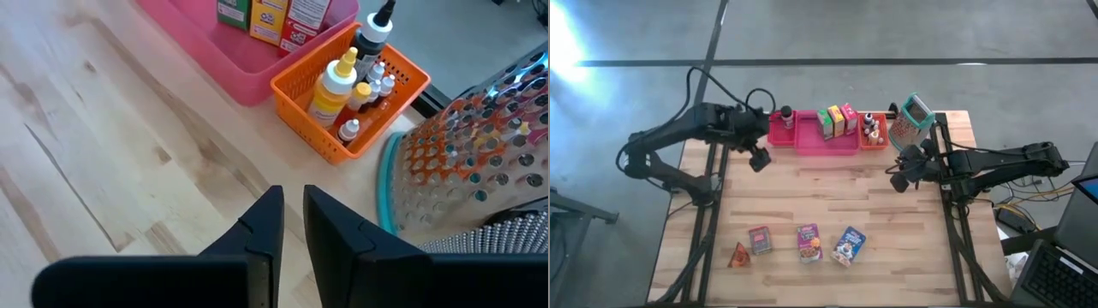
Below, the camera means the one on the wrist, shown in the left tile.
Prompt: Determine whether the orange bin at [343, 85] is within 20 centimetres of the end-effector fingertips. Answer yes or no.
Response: Yes.

